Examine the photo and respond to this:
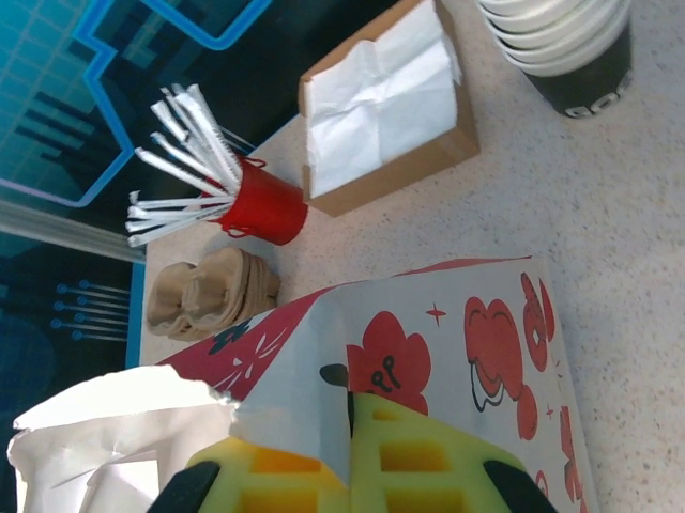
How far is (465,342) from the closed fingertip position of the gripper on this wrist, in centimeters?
7.5

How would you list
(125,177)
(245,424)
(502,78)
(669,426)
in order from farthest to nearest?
1. (125,177)
2. (502,78)
3. (669,426)
4. (245,424)

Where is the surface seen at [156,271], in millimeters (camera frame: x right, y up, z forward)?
(-388, -23, 864)

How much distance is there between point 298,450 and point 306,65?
0.645 metres

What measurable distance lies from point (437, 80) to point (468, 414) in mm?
396

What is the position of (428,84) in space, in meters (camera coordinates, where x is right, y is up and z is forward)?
(0.092, 0.192, 0.455)

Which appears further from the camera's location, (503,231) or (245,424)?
(503,231)

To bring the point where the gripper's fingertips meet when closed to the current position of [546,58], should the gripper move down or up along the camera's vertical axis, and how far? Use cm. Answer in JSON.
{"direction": "up", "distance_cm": 17.8}

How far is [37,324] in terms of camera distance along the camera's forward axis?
0.780m

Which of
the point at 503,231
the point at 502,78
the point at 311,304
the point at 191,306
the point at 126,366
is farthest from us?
the point at 126,366

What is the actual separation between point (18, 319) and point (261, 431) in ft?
2.981

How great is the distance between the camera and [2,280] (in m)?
0.765

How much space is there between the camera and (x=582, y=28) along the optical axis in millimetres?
271

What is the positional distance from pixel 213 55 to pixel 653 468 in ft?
2.169

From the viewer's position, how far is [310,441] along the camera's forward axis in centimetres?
6.6

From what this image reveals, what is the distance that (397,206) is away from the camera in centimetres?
49.3

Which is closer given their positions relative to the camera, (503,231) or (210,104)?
(503,231)

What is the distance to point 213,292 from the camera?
22.70 inches

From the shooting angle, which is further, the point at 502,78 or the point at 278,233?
the point at 278,233

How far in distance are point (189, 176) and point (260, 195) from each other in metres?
0.108

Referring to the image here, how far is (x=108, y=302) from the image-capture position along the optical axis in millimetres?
897

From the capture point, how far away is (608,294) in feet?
1.086

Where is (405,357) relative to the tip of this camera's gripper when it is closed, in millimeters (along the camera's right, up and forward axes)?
(16, 7, 29)

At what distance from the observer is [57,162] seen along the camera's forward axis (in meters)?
0.725

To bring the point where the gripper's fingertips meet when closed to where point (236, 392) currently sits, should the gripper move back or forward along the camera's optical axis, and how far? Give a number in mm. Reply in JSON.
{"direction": "back", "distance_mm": 17}

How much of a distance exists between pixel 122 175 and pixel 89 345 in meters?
0.349

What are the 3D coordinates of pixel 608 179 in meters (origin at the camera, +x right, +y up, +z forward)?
(0.224, 0.069, 0.352)
